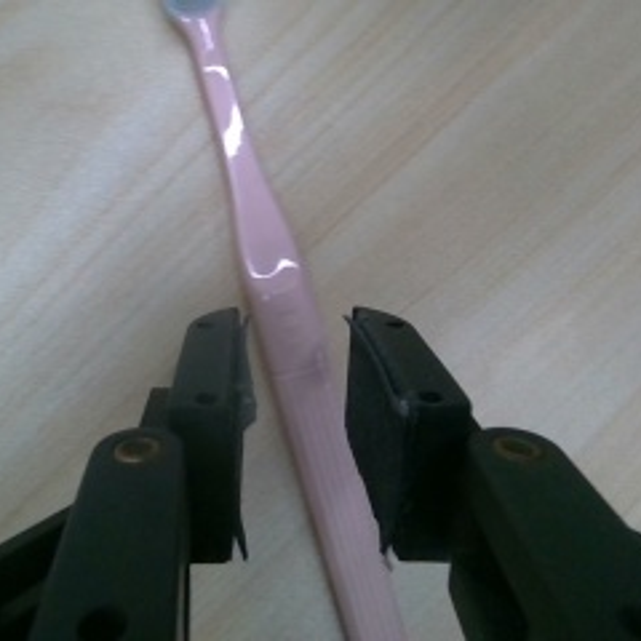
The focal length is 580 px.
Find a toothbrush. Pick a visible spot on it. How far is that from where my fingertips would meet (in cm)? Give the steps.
Where the fingertips would meet: at (289, 359), depth ≈ 11.4 cm
Toothbrush: at (263, 252), depth ≈ 12.4 cm
Forward = object depth - fingertip depth = 12.4 - 11.4 = 1.0 cm
Right of the fingertips ≈ -0.5 cm
Down from the fingertips ≈ -2.2 cm
Distance = √(forward² + right² + down²) = √(1.0² + (-0.5)² + (-2.2)²) = 2.5 cm
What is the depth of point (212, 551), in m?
0.072
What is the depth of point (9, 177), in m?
0.115
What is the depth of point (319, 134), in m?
0.126
